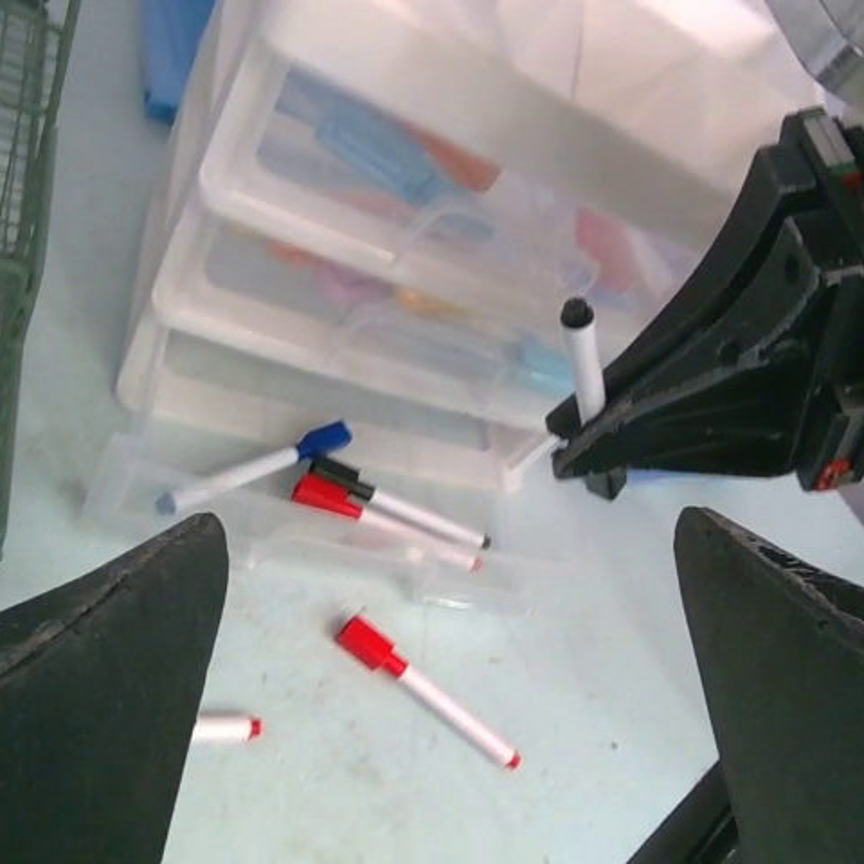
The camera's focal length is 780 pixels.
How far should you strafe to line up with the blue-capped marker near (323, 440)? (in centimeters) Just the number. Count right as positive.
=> -6.5
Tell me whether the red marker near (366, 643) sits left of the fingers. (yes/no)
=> yes
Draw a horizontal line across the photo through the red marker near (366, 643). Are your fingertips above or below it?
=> above
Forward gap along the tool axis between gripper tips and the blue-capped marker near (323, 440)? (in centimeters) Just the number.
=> 16.4
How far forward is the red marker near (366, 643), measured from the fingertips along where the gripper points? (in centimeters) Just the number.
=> 7.0
